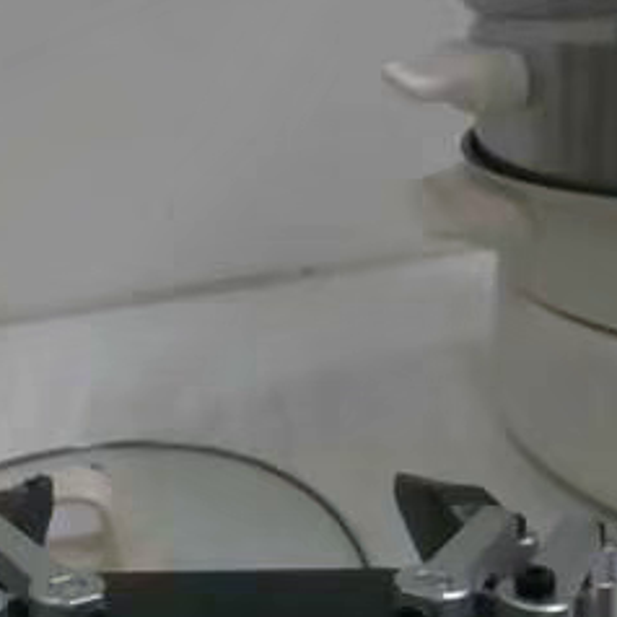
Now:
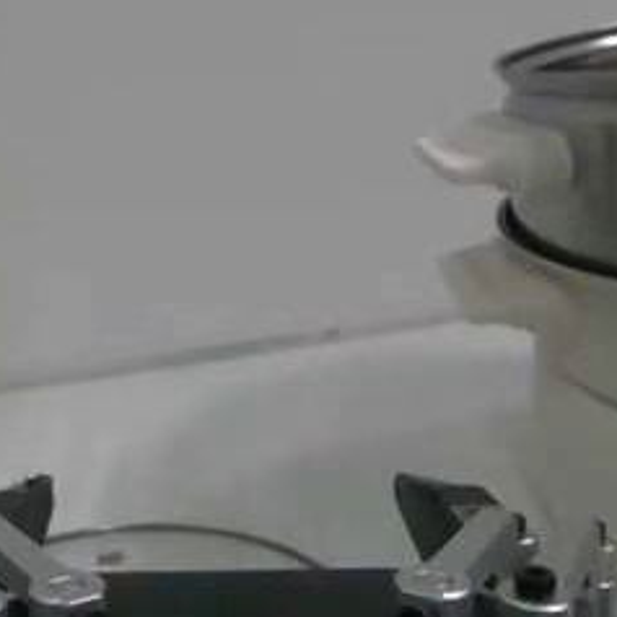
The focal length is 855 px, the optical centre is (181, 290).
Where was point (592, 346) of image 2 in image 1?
[548, 259]
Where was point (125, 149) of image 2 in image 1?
[107, 85]
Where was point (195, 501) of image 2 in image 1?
[173, 422]
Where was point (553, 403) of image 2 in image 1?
[513, 319]
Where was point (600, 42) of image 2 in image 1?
out of view
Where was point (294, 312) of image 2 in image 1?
[272, 249]
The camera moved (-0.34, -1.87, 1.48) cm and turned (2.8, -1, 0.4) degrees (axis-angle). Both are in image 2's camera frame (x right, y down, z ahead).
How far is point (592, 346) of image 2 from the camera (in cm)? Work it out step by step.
Same point in image 1: (548, 259)
Lens distortion: small
Without the rotation = (548, 259) rotated by (-2.8, 1, -0.4) degrees = (565, 298)
Shift in y = 298 - 346 = -48 px
Pixels from centre = 298 - 290 = 8 px
Depth = (focal length * move down - pixels from centre * move ahead) / shift = (855 * (-1.87) - 8 * 1.48) / (-48) = (-1598.85 - 11.84) / (-48) = -1610.69 / (-48) = 33.6 cm
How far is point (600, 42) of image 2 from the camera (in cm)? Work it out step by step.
Same point in image 1: out of view, so can't triangulate
Estimated depth: about 44.0 cm
